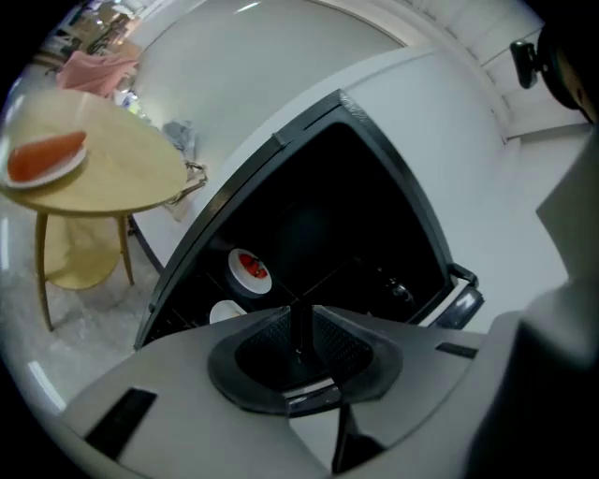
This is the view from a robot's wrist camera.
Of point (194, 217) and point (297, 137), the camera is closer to point (297, 137).
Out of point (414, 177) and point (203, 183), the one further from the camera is point (203, 183).
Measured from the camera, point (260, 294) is 0.341m away.
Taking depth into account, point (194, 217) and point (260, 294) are 0.501m apart.
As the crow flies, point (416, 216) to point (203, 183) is 0.809m.
